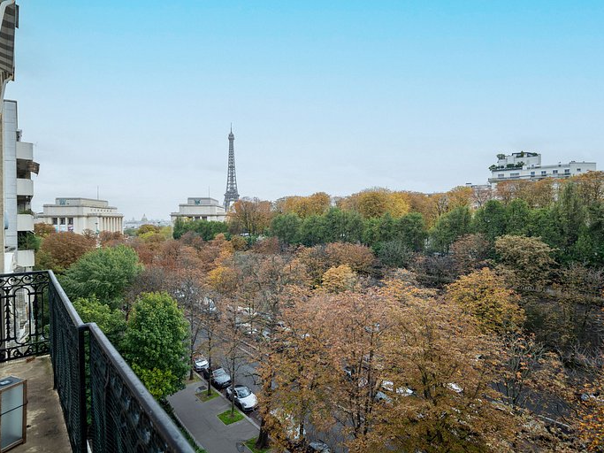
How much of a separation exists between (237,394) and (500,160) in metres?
65.9

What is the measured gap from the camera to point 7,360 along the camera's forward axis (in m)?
4.70

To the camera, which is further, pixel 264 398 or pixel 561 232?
pixel 561 232

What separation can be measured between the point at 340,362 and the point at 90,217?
54799 mm

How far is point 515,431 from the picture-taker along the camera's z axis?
8052 mm

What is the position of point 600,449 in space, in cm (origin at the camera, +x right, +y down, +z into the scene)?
(687, 515, 818)

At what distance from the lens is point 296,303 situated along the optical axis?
45.3 ft

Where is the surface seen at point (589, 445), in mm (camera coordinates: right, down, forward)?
(6369, 4850, 7874)

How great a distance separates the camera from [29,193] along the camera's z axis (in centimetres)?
1317

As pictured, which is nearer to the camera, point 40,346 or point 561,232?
point 40,346

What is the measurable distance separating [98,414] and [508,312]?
55.6 feet

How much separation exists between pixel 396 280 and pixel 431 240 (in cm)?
1601

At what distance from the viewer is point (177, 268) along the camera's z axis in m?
26.9

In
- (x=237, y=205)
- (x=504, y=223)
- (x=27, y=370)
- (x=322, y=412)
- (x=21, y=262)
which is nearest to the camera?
(x=27, y=370)

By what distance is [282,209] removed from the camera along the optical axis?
59.0 m

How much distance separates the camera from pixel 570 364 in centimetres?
1613

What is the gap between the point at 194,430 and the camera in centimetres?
1309

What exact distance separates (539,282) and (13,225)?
81.6 feet

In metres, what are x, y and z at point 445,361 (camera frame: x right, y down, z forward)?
(3.69, 3.47, 9.21)

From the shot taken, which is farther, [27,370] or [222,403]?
[222,403]

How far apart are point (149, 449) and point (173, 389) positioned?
1336 cm

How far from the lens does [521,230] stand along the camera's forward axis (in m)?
25.9

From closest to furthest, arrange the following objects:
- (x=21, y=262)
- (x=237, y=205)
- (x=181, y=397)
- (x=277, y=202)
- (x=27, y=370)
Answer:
(x=27, y=370), (x=21, y=262), (x=181, y=397), (x=237, y=205), (x=277, y=202)
